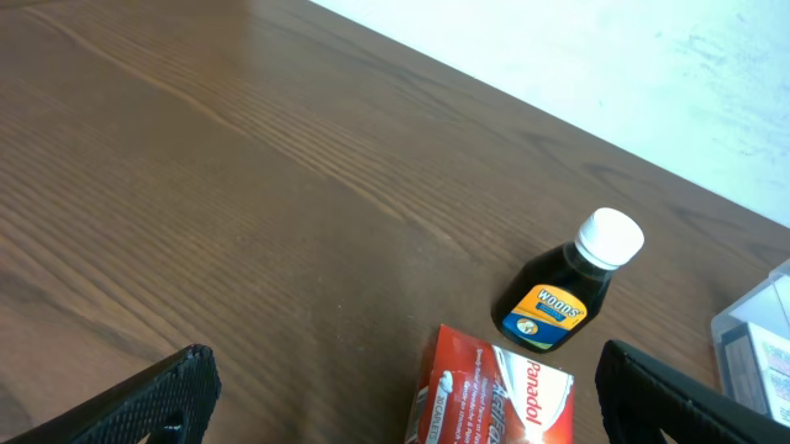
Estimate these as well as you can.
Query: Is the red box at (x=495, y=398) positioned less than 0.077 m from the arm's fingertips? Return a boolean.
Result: false
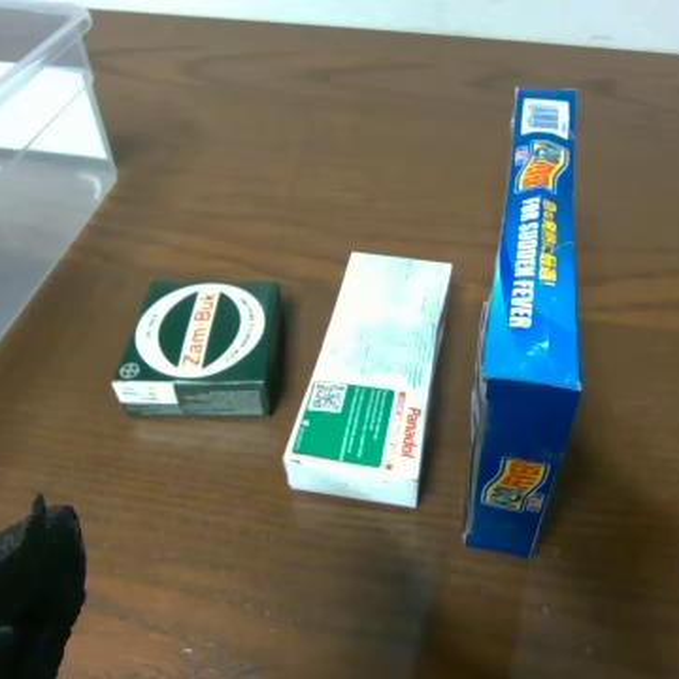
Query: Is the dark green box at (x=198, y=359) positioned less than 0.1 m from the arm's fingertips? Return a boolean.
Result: false
